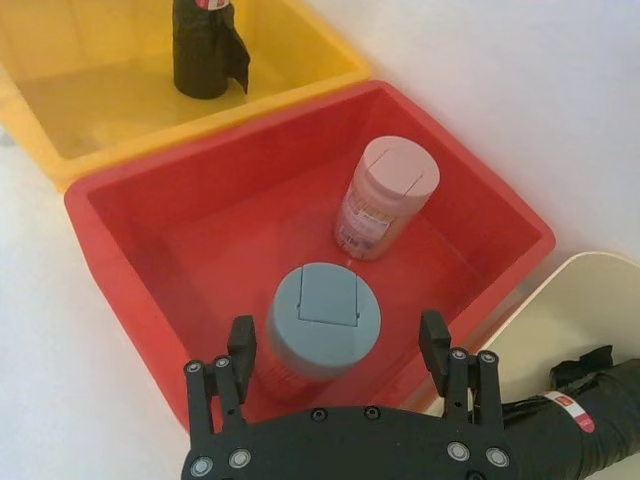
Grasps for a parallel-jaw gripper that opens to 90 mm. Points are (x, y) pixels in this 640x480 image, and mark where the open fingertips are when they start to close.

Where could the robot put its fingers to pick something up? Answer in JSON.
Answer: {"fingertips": [[338, 168], [429, 222]]}

